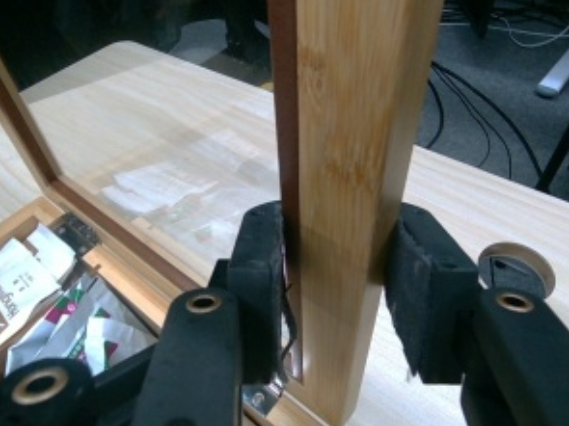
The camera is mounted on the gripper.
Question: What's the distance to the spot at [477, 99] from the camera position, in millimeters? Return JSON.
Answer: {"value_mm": 1426}

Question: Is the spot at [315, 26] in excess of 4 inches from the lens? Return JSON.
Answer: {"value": false}

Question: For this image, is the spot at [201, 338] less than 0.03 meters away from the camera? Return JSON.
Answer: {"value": false}

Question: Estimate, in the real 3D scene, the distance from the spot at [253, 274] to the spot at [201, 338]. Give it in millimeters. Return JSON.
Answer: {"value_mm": 16}

